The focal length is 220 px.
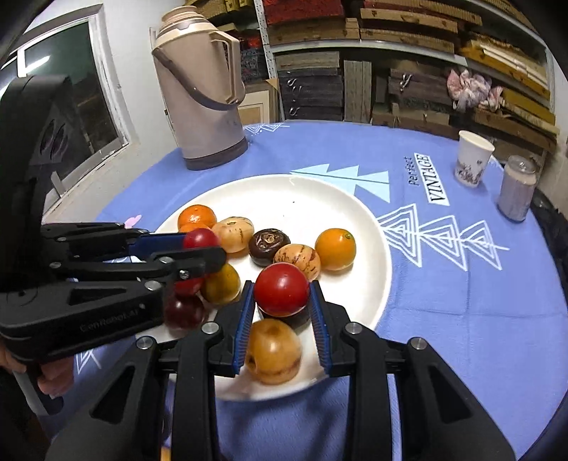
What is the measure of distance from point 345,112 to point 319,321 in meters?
1.352

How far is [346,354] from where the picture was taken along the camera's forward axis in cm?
6.7

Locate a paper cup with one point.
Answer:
[473,159]

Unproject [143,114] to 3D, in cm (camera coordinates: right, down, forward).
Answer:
(-89.2, -78.0, 106.0)

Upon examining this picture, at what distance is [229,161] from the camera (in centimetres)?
44.2

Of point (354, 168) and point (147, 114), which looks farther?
point (147, 114)

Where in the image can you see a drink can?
[516, 189]

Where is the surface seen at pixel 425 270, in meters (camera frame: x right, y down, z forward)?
(0.149, 0.037, 0.186)

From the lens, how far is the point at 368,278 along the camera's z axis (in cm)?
17.3

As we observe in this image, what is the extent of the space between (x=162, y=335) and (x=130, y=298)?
0.134 meters

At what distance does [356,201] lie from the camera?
21.8 cm

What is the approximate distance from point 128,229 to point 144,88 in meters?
1.487

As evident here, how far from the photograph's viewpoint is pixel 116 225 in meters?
0.129

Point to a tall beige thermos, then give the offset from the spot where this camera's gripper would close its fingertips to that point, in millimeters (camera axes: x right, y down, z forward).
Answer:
(203, 96), offset (-139, -283, 188)

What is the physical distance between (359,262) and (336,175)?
18.9 cm

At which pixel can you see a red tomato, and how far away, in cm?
[200,237], 14.4 cm

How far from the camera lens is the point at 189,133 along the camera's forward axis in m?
0.387

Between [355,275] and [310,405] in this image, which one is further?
[355,275]

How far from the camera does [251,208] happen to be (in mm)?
284

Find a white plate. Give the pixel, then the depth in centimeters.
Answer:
(295, 184), 27.3 centimeters

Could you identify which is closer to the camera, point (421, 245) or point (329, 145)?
point (421, 245)

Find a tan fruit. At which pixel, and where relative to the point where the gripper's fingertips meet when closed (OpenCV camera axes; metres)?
(272, 350), offset (-0.005, 0.032, -0.015)

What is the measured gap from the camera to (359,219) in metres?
0.211
